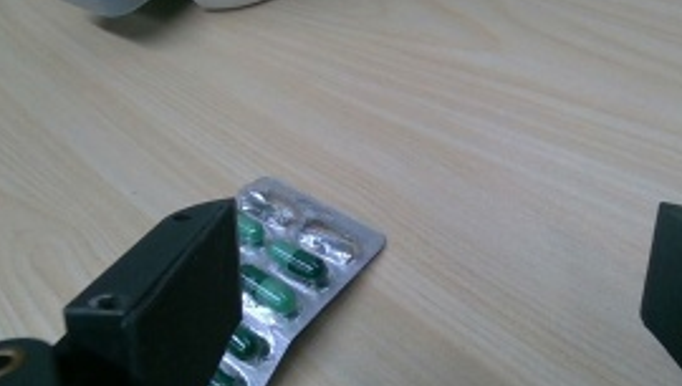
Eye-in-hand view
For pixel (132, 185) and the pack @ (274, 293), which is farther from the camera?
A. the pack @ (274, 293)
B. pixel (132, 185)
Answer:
B.
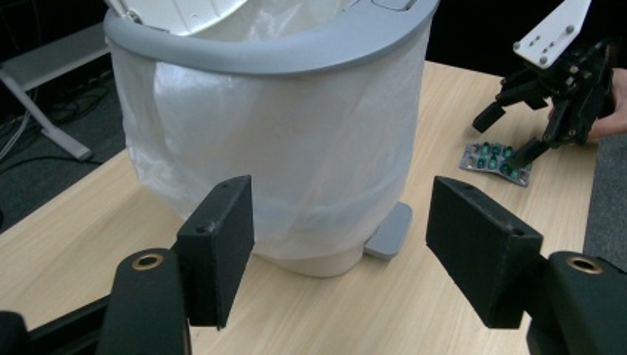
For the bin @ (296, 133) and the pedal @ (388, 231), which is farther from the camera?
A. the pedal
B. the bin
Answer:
A.
